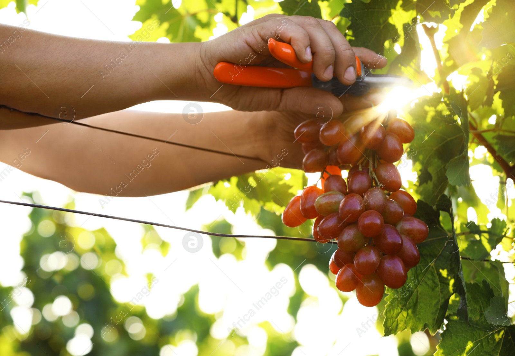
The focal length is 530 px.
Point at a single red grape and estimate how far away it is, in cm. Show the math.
Position in the image: (392, 271)
Opposite edges: (386, 254), (399, 287)
Size in pixels = sqrt((399 - 386)^2 + (287 - 254)^2) = 35 px
Physical size ≈ 3.2 cm
Depth = focal length * physical size / size in pixels = 530 * 3.2 / 35 = 48.5 cm
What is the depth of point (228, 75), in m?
0.524
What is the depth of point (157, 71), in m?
0.534
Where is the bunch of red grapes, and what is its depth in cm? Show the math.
Position in the image: (359, 203)
Opposite edges: (339, 121), (381, 299)
Size in pixels = sqrt((381 - 339)^2 + (299 - 121)^2) = 183 px
Physical size ≈ 17.8 cm
Depth = focal length * physical size / size in pixels = 530 * 17.8 / 183 = 51.6 cm
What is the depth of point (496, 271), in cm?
58.4
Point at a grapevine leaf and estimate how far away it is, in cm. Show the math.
Position in the image: (426, 281)
Opposite edges: (410, 330), (439, 212)
Size in pixels = sqrt((439 - 410)^2 + (330 - 212)^2) = 122 px
Physical size ≈ 12.2 cm
Depth = focal length * physical size / size in pixels = 530 * 12.2 / 122 = 53.0 cm
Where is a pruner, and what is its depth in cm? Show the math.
Position in the image: (301, 75)
Opposite edges: (215, 67), (412, 83)
Size in pixels = sqrt((412 - 215)^2 + (83 - 67)^2) = 198 px
Physical size ≈ 19.9 cm
Depth = focal length * physical size / size in pixels = 530 * 19.9 / 198 = 53.3 cm
